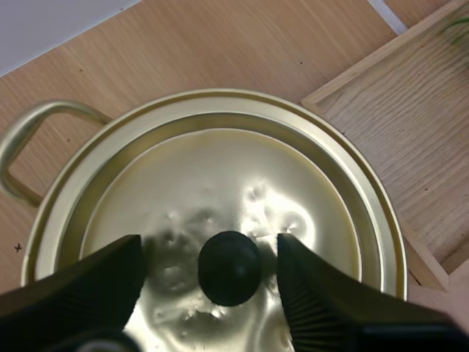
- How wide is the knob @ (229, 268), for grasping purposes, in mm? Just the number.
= 26
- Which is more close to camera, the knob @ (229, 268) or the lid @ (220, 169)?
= knob
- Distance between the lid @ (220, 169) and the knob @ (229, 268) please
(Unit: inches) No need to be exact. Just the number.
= 2
